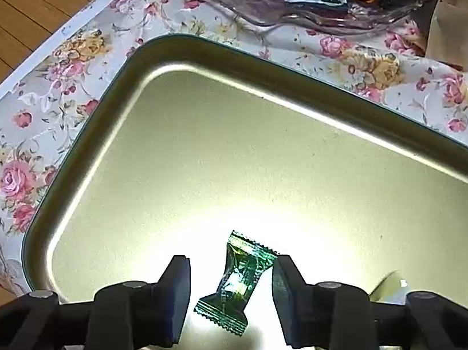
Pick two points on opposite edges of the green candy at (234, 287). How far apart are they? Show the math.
Physical size ≈ 6.0 cm
Edges: (217, 325), (256, 242)
Apparent size = √((256 - 217)² + (325 - 242)²) = 92 px
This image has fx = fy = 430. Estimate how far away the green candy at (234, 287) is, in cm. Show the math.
Depth = focal length × physical size / apparent size = 430 × 6.0 / 92 = 28.0 cm
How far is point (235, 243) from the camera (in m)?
0.277
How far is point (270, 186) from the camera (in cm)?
29.9
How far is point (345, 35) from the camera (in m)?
0.327
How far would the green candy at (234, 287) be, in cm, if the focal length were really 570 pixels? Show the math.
Depth = focal length × physical size / apparent size = 570 × 6.0 / 92 = 37.2 cm
